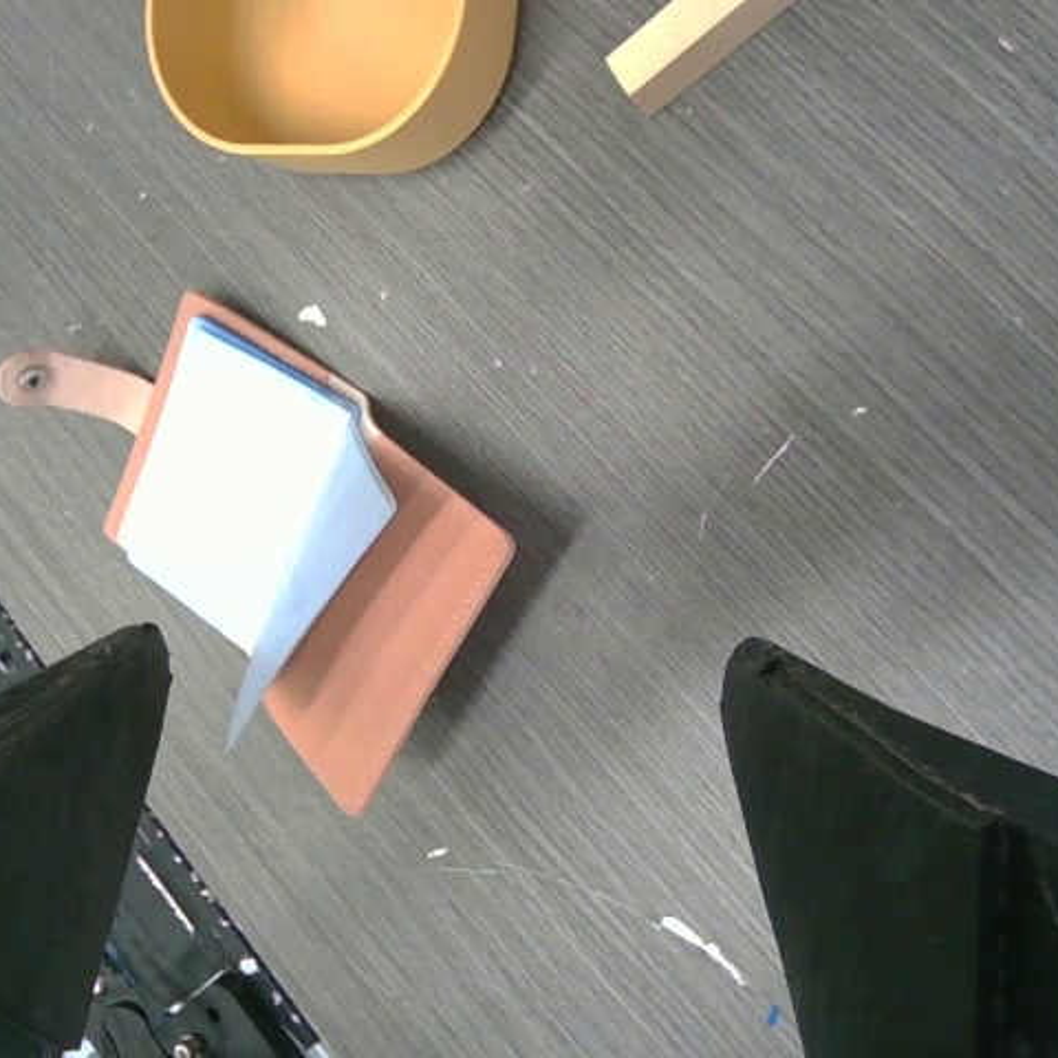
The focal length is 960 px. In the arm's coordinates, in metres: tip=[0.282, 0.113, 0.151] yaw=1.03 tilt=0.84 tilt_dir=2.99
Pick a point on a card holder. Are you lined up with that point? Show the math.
Card holder: at (309, 554)
Where the gripper would land, going straight down: (636, 551)
Gap right in the image: about -0.097 m
Gap up in the image: about -0.002 m
Image right, in the arm's axes = (cos(yaw), sin(yaw)) = (cos(1.03), sin(1.03)) = (0.515, 0.857)
Image up, in the arm's axes = (-sin(yaw), cos(yaw)) = (-0.857, 0.515)
Move = gap right * image right + gap up * image up = -0.097 * (0.515, 0.857) + (-0.002) * (-0.857, 0.515) = (-0.048, -0.084) m
Goal = tip + move = (0.282, 0.113) + (-0.048, -0.084) = (0.234, 0.029) m
Distance to move = sqrt((-0.048)^2 + (-0.084)^2) = 0.097 m
Lined up (within 0.02 m)? 0.097 >= 0.02, so no
